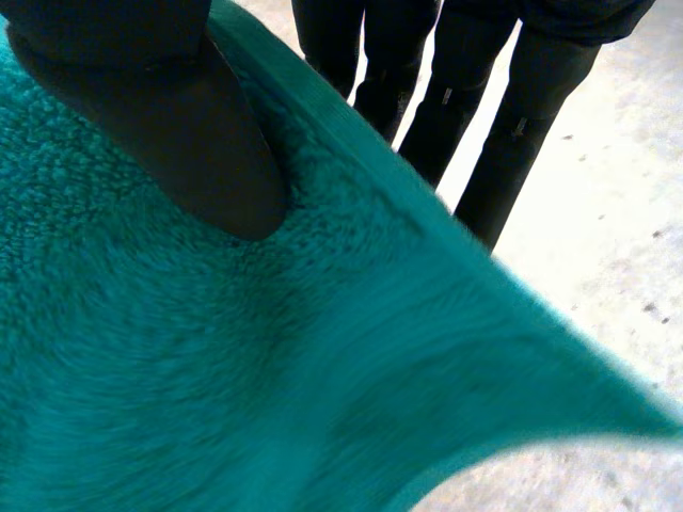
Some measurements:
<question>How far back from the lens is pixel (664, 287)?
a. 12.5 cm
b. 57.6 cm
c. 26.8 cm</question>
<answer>b</answer>
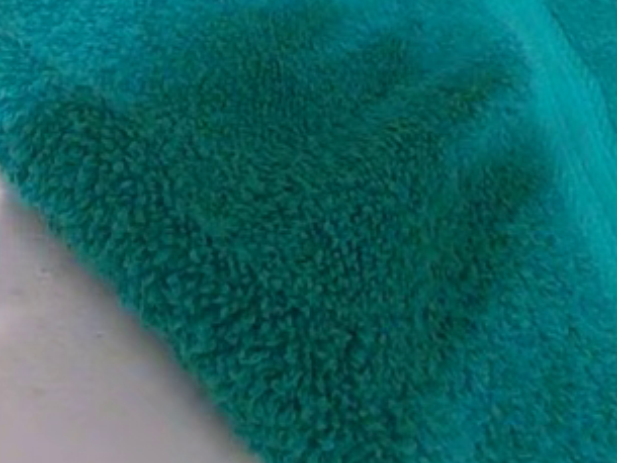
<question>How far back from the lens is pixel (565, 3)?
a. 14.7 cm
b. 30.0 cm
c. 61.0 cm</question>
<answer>b</answer>
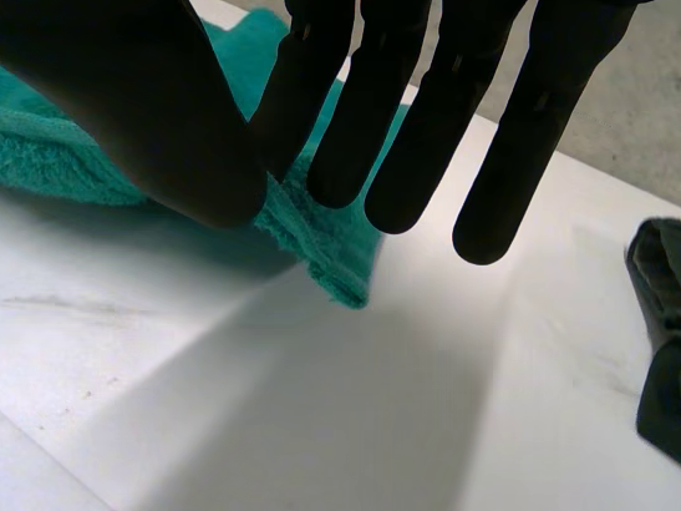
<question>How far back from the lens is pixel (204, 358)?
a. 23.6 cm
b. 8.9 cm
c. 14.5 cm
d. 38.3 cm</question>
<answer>c</answer>
